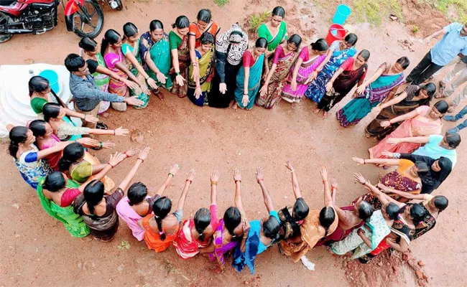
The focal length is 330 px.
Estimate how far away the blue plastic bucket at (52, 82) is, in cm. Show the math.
Opposite edges: (40, 71), (59, 91)
True size ≈ 35.2 cm
Apparent size = sqrt((59 - 40)^2 + (91 - 71)^2) = 28 px
Depth = focal length * true size / apparent size = 330 * 35.2 / 28 = 414.9 cm
